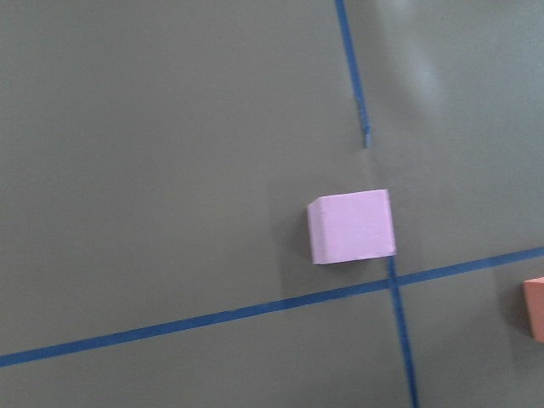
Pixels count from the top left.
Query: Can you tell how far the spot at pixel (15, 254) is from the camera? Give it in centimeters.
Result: 34.8 centimeters
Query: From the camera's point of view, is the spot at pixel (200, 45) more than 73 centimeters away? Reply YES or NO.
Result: NO
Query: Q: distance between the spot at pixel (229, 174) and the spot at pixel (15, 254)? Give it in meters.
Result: 0.202 meters
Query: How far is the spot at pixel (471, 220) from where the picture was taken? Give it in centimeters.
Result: 41.6 centimeters
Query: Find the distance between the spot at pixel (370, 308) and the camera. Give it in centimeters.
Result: 38.7 centimeters
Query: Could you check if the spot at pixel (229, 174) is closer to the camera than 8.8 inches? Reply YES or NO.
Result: NO
